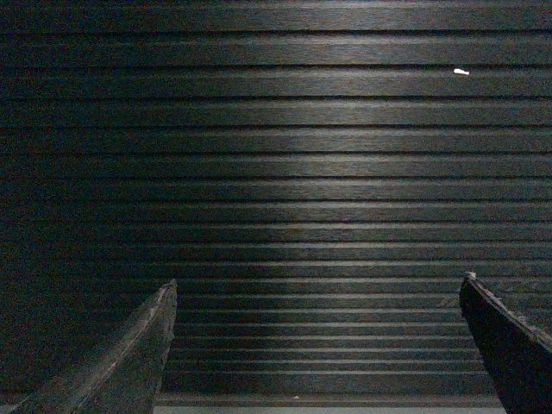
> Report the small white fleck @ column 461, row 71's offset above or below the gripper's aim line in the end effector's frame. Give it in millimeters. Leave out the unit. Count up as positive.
34
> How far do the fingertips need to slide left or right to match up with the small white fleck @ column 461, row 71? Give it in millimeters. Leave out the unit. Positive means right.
117
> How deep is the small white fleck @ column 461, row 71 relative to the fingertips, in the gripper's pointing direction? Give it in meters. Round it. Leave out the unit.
0.20
